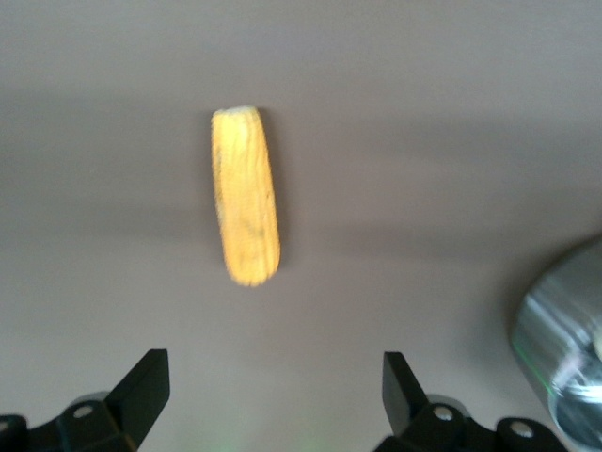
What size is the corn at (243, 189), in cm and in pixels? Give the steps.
Physical size ≈ 15.3 cm
Endpoints: (233, 109), (255, 285)
Size in the image = √((255 − 233)² + (285 − 109)²) = 177 px
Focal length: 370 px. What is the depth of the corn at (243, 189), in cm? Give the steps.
Distance = focal length × physical size ÷ size in the image = 370 × 15.3 ÷ 177 = 32.0 cm
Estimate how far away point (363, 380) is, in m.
0.449
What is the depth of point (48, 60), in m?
0.299
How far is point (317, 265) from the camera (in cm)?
37.8
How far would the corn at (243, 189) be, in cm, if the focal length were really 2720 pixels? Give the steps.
Distance = focal length × physical size ÷ size in the image = 2720 × 15.3 ÷ 177 = 235.1 cm
